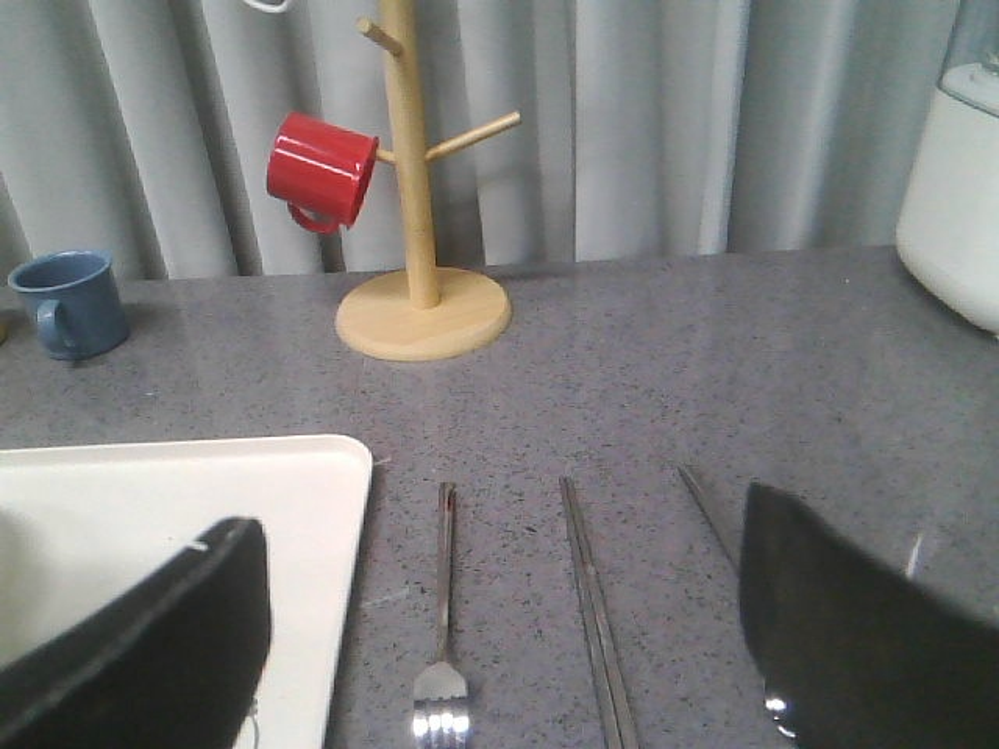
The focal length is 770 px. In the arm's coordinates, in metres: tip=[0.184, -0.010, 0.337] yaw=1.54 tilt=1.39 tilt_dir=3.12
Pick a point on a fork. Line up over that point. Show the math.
Fork: at (442, 724)
Going straight down, the gripper lands: below the picture
Offset right in the picture ≈ -0.047 m
Offset up in the picture ≈ 0.127 m
Picture right, in the arm's axes = (cos(yaw), sin(yaw)) = (cos(1.54), sin(1.54)) = (0.031, 1.000)
Picture up, in the arm's axes = (-sin(yaw), cos(yaw)) = (-1.000, 0.031)
Move = offset right · picture right + offset up · picture up = -0.047 · (0.031, 1.000) + 0.127 · (-1.000, 0.031) = (-0.128, -0.043) m
Goal = tip + move = (0.184, -0.010) + (-0.128, -0.043) = (0.056, -0.053) m
Distance to move = √((-0.128)² + (-0.043)²) = 0.135 m
Already lined up (within 0.02 m)? 0.135 ≥ 0.02, so no
